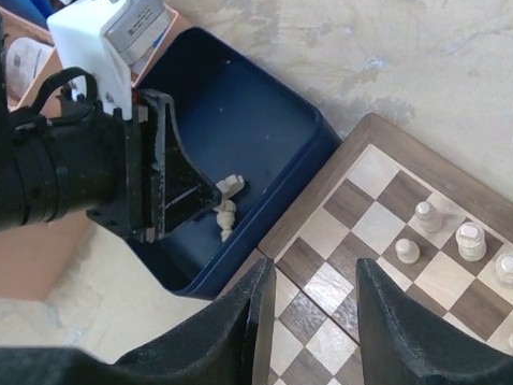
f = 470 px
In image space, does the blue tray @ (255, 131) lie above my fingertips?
yes
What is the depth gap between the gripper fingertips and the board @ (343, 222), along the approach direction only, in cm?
approximately 14.1 cm
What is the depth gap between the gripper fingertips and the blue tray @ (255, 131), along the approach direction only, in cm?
approximately 25.5 cm
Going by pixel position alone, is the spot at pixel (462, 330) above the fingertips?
no
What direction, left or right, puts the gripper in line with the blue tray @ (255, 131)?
left
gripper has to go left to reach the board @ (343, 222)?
no
